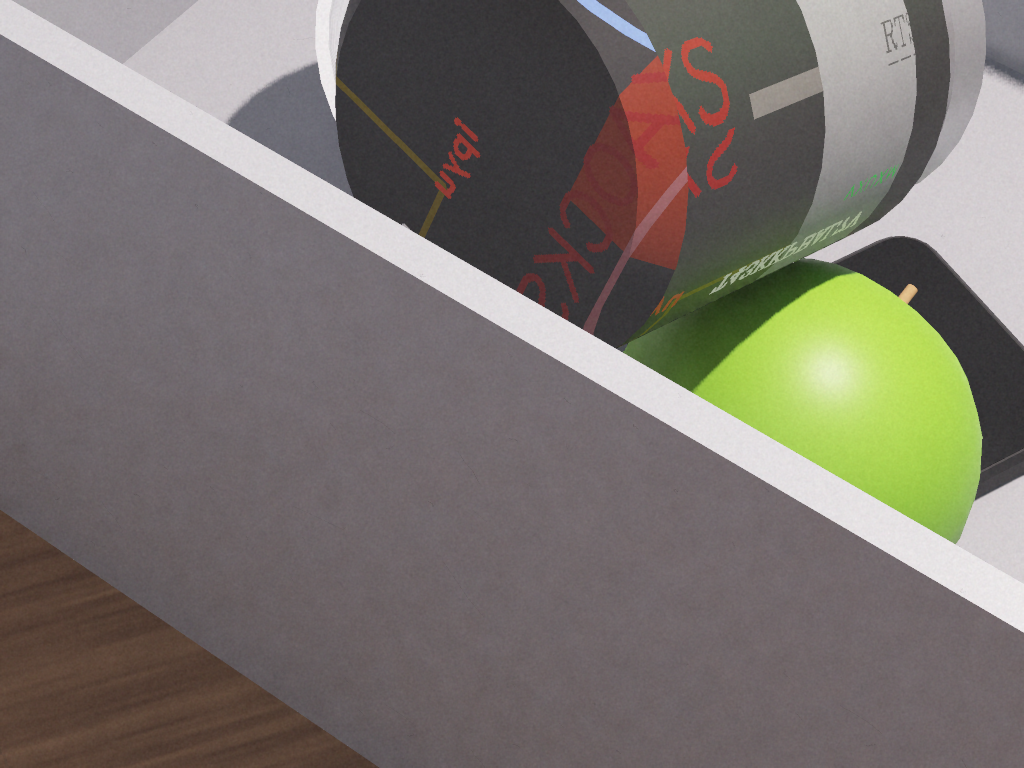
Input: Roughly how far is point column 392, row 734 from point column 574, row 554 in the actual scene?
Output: 112 mm
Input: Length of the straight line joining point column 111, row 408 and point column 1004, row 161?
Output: 248 mm
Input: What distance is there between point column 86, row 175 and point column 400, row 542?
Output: 85 mm
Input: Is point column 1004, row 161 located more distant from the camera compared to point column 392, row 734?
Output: yes
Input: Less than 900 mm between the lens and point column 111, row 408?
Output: yes
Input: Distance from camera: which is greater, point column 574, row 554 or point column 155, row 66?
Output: point column 155, row 66
